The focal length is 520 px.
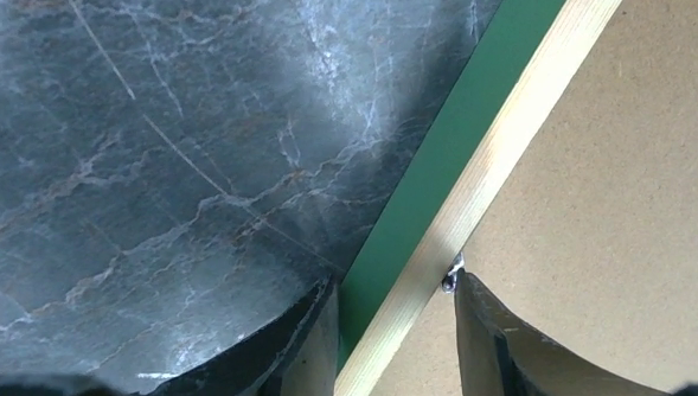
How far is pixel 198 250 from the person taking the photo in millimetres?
130

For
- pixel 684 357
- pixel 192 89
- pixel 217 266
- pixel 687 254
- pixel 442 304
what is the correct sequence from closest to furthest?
1. pixel 192 89
2. pixel 217 266
3. pixel 442 304
4. pixel 687 254
5. pixel 684 357

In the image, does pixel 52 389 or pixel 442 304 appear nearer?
pixel 52 389

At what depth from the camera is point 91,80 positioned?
4.05 inches

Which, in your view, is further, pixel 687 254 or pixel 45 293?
pixel 687 254

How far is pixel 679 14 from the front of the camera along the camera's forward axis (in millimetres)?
134

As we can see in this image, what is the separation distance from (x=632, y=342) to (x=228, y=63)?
21.8 cm

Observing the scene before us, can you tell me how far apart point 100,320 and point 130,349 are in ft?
0.041

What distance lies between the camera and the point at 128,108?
0.108 meters

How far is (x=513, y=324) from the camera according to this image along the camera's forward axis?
0.323ft

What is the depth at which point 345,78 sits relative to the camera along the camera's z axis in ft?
0.397

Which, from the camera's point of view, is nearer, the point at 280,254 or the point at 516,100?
the point at 516,100

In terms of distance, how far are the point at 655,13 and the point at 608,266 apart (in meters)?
0.094

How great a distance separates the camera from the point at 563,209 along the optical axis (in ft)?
0.514

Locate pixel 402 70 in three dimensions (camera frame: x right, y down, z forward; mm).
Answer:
(13, -31, 125)

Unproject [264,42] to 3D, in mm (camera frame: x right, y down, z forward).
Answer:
(-17, -32, 110)

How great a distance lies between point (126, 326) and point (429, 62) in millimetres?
100

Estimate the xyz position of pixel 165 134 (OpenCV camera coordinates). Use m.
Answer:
(-0.038, -0.013, 0.113)

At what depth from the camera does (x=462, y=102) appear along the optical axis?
0.127m

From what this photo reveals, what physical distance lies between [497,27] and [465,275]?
0.063 metres

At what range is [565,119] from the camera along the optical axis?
138mm

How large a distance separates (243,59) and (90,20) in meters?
0.028

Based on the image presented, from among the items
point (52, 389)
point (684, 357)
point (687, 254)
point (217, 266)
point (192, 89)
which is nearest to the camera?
point (52, 389)
